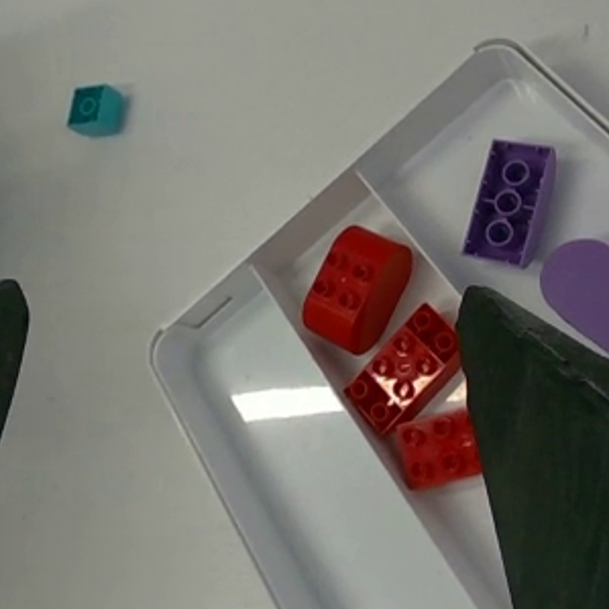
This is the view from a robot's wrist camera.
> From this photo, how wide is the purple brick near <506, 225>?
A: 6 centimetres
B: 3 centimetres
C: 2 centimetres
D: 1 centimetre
B
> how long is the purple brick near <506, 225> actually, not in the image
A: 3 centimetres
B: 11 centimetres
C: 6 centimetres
C
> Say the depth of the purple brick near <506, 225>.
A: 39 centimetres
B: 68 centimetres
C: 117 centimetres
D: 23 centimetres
A
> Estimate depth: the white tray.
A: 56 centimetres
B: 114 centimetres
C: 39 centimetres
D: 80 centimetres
C
